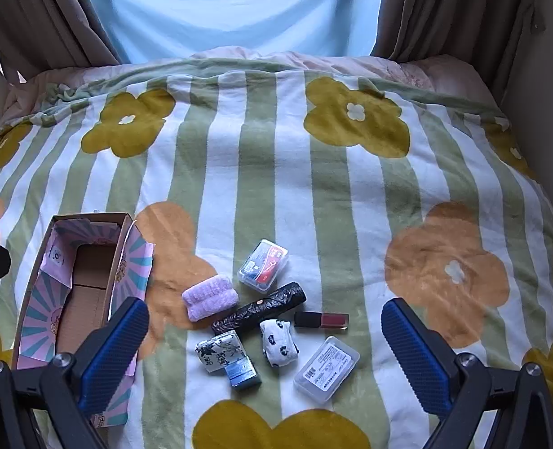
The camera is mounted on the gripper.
how far away is the striped flower blanket located at (308, 194) from the camera in this shot
Answer: The camera sees the striped flower blanket located at (308, 194) at a depth of 50.5cm.
how far is the red lipstick located at (321, 320) from the black roll located at (258, 307) in real life
Answer: distance from the black roll located at (258, 307) to the red lipstick located at (321, 320) is roughly 9.5cm
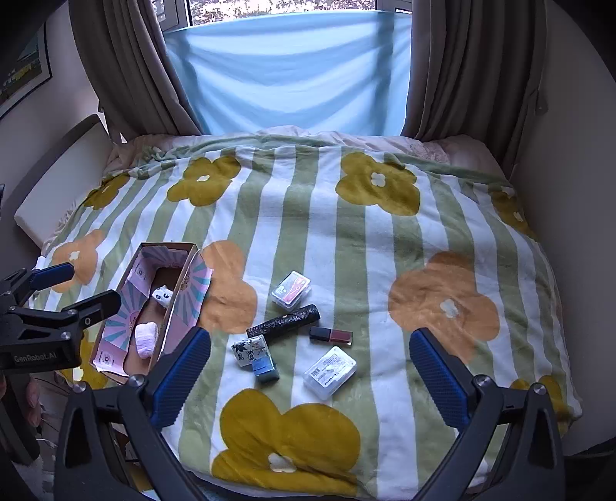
how far away is the blue sheet located at (289, 69) from the camera in this shot
Answer: The camera sees the blue sheet located at (289, 69) at a depth of 78.9cm.
how far is the patterned tin located at (249, 350) from the spot at pixel (419, 305) in real life
Answer: distance from the spot at pixel (419, 305) to the patterned tin located at (249, 350) is roughly 36.3cm
